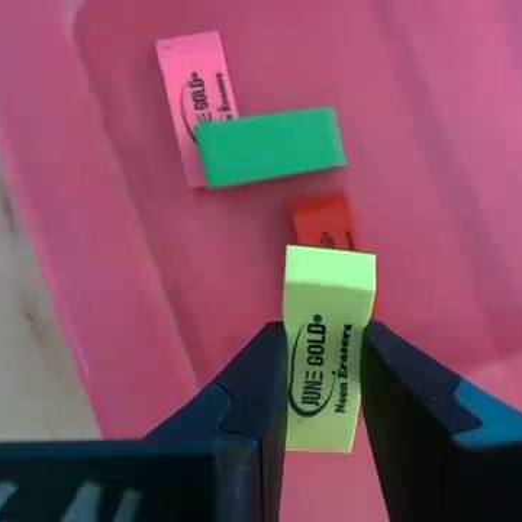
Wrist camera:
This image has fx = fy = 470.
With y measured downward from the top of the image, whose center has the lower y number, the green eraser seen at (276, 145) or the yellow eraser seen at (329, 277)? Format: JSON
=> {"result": "the green eraser"}
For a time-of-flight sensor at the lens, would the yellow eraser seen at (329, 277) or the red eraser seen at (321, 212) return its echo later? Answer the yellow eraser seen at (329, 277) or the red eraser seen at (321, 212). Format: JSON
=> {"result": "the red eraser"}
